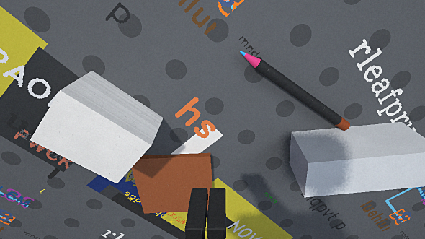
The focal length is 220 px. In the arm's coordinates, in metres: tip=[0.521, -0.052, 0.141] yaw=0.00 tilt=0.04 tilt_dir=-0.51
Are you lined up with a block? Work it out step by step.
Block: at (98, 127)
Spot straight below the gripper: (211, 119)
Error right in the image ~ -0.076 m
Error up in the image ~ 0.020 m, after correcting for the viewing angle (in raw pixels, the point is below the landing spot)
Image right, in the arm's axes = (cos(yaw), sin(yaw)) = (cos(0.00), sin(0.00)) = (1.000, 0.000)
Image up, in the arm's axes = (-sin(yaw), cos(yaw)) = (0.000, 1.000)
Move = error right * image right + error up * image up = -0.076 * (1.000, 0.000) + 0.020 * (0.000, 1.000) = (-0.076, 0.020) m
Target = tip + move = (0.521, -0.052) + (-0.076, 0.020) = (0.445, -0.032) m
Distance to move = sqrt((-0.076)**2 + 0.020**2) = 0.079 m
Lined up (within 0.02 m)? 0.079 >= 0.02, so no
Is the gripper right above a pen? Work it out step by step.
Pen: at (296, 91)
Spot straight below the gripper: (211, 119)
Error right in the image ~ 0.069 m
Error up in the image ~ 0.029 m
Image right, in the arm's axes = (cos(yaw), sin(yaw)) = (cos(0.00), sin(0.00)) = (1.000, 0.000)
Image up, in the arm's axes = (-sin(yaw), cos(yaw)) = (0.000, 1.000)
Move = error right * image right + error up * image up = 0.069 * (1.000, 0.000) + 0.029 * (0.000, 1.000) = (0.069, 0.029) m
Target = tip + move = (0.521, -0.052) + (0.069, 0.029) = (0.590, -0.023) m
Distance to move = sqrt(0.069**2 + 0.029**2) = 0.075 m
Lined up (within 0.02 m)? 0.075 >= 0.02, so no
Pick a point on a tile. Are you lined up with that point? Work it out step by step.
Tile: at (171, 180)
Spot straight below the gripper: (211, 119)
Error right in the image ~ -0.044 m
Error up in the image ~ -0.067 m
Image right, in the arm's axes = (cos(yaw), sin(yaw)) = (cos(0.00), sin(0.00)) = (1.000, 0.000)
Image up, in the arm's axes = (-sin(yaw), cos(yaw)) = (0.000, 1.000)
Move = error right * image right + error up * image up = -0.044 * (1.000, 0.000) + (-0.067) * (0.000, 1.000) = (-0.044, -0.067) m
Target = tip + move = (0.521, -0.052) + (-0.044, -0.067) = (0.477, -0.119) m
Distance to move = sqrt((-0.044)**2 + (-0.067)**2) = 0.080 m
Lined up (within 0.02 m)? 0.080 >= 0.02, so no
